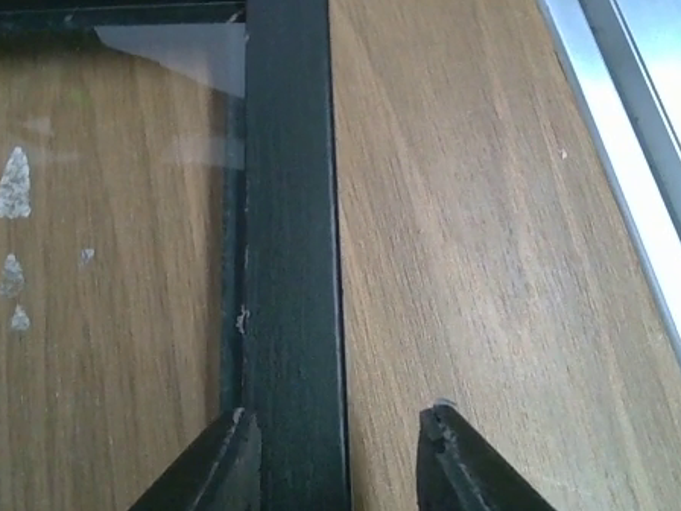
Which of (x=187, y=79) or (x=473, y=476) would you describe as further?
(x=187, y=79)

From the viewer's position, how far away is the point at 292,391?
10.3 centimetres

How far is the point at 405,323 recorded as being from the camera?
132 mm

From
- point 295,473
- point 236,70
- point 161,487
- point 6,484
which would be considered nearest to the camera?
point 161,487

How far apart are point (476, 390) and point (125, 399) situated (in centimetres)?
7.5

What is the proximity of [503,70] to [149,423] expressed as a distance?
0.389 ft

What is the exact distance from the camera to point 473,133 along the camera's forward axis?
145 millimetres

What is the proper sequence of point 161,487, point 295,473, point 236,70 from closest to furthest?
1. point 161,487
2. point 295,473
3. point 236,70

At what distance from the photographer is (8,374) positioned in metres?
0.128

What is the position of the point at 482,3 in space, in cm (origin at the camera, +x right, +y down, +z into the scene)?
(3.8, -6.7, 15.6)

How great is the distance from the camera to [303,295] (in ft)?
0.353

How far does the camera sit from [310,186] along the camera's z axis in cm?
11.4

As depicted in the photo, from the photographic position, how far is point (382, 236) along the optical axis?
5.42 inches

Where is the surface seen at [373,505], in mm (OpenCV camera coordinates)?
(7, 50, 122)

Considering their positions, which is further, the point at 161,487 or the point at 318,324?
the point at 318,324

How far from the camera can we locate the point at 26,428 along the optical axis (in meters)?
0.125

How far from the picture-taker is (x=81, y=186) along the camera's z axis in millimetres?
140

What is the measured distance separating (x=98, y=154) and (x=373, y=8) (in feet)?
0.262

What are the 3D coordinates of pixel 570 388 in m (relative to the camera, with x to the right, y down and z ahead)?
(0.049, 0.028, 0.129)

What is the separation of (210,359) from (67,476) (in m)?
0.037

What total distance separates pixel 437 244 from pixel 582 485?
58 mm

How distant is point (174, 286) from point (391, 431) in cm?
5.7

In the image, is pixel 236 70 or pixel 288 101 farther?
pixel 236 70
